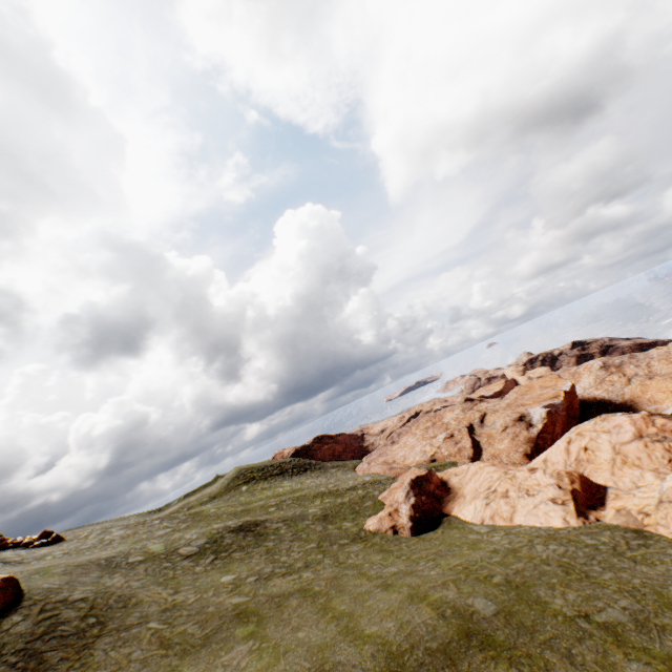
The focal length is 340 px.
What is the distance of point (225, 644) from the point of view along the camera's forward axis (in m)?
13.7

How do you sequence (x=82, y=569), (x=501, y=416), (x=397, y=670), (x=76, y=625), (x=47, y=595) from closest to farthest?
(x=397, y=670) < (x=76, y=625) < (x=47, y=595) < (x=82, y=569) < (x=501, y=416)

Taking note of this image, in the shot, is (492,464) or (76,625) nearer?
(76,625)

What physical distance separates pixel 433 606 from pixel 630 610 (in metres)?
6.73

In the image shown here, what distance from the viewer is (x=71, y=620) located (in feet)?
50.8

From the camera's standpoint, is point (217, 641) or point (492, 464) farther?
point (492, 464)

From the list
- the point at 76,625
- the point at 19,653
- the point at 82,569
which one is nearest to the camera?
the point at 19,653

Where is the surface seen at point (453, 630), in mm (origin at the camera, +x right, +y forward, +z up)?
(4108, 11789, -10334)

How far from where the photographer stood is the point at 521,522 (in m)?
22.7

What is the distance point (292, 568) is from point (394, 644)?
1149 centimetres

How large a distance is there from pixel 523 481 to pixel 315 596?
17515mm

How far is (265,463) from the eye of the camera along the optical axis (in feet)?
224

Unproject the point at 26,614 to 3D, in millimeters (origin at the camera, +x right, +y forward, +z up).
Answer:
(-14135, 15359, -12743)

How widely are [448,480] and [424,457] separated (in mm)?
13968

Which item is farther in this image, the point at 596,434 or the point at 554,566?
the point at 596,434

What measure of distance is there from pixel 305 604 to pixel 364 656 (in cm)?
577

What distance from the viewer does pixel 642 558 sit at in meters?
15.1

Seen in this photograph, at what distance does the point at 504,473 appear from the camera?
28.5m

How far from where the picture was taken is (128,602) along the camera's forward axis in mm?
17125

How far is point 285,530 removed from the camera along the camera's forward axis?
28188 mm

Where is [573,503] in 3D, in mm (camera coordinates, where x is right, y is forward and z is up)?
(15041, 21250, -10592)

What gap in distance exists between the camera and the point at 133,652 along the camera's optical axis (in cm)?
1372

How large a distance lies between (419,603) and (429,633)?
5.73 ft
